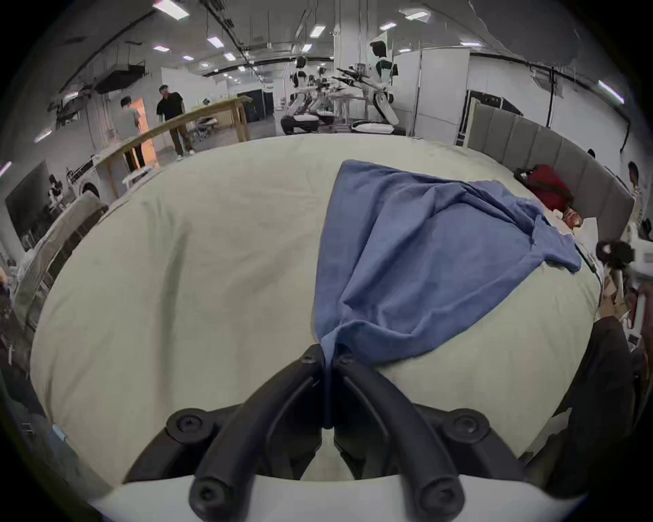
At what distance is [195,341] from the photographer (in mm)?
141

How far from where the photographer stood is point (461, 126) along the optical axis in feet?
5.861

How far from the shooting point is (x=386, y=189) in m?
0.314

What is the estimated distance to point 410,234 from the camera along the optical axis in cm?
20.3

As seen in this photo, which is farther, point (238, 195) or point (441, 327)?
point (238, 195)

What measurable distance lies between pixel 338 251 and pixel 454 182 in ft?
1.010

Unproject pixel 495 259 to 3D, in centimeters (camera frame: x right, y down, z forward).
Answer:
(22.9, -0.3, 19.7)

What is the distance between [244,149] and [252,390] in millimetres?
823

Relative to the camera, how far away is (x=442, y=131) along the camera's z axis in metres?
2.117

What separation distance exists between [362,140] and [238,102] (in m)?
1.273

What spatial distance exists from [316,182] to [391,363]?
0.342m

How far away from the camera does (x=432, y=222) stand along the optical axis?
0.829ft

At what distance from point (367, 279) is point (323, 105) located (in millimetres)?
5073

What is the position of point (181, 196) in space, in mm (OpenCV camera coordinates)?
(-356, -159, 370)

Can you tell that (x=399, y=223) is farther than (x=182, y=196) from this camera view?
No

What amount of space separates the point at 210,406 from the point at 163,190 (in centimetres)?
61.6

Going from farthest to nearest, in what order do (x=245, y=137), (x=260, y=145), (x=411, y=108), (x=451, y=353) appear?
(x=411, y=108)
(x=245, y=137)
(x=260, y=145)
(x=451, y=353)

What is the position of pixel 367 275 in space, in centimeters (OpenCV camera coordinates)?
(3.9, 1.4, 18.3)

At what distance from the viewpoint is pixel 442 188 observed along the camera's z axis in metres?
0.303

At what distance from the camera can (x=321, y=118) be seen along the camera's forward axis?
12.114 ft

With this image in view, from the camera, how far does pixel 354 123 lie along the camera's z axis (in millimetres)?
2229

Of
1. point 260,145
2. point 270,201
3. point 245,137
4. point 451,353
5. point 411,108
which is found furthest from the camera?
point 411,108
